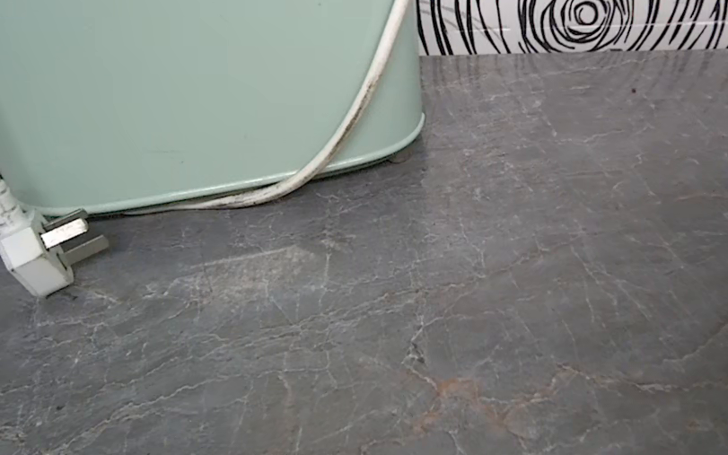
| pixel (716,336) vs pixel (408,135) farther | pixel (408,135) |
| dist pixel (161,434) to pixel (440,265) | 13.5 cm |
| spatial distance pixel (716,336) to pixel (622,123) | 16.2 cm |
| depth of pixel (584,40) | 47.8 cm |
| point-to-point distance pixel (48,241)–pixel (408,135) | 18.0 cm |
